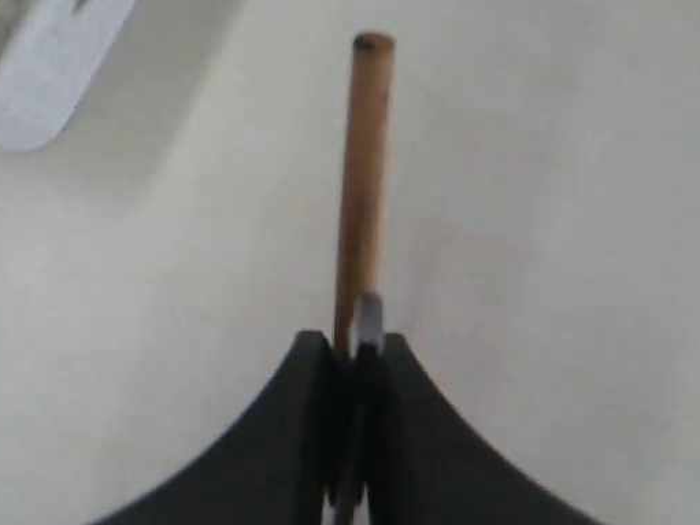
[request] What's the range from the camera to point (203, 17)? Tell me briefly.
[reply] Roughly 0.215 meters.
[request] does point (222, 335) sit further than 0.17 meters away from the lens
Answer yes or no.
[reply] yes
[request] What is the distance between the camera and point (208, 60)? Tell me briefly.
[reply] Roughly 0.215 meters.
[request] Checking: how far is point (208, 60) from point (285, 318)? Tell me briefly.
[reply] Looks like 0.087 meters.
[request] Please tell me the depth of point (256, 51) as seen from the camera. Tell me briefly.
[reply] Close to 0.218 meters.
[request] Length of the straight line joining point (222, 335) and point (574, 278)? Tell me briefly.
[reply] They're about 0.121 meters apart.
